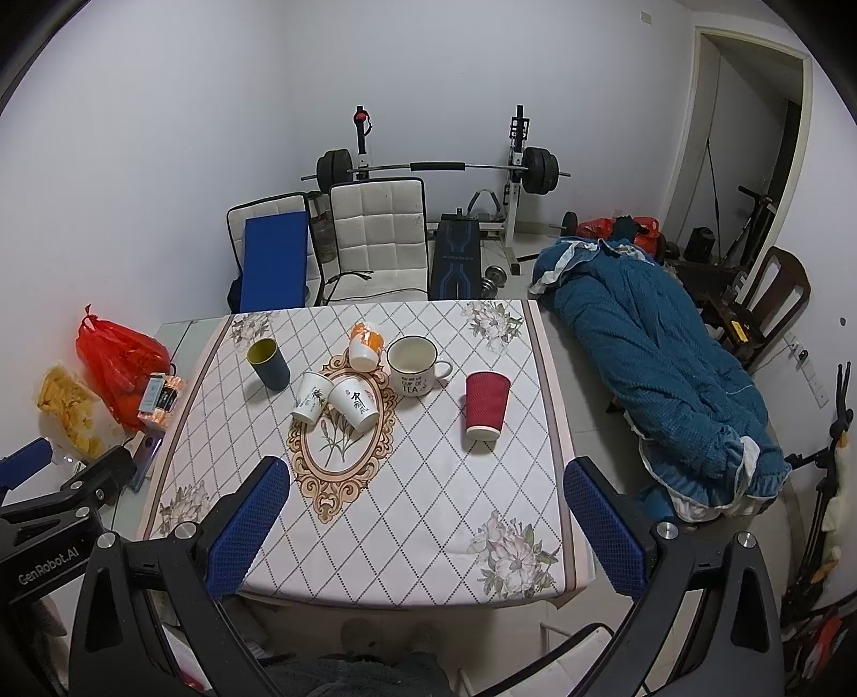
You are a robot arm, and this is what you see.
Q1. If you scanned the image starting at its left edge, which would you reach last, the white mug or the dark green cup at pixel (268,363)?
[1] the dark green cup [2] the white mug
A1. [2]

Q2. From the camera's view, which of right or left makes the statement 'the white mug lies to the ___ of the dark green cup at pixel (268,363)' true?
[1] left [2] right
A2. [2]

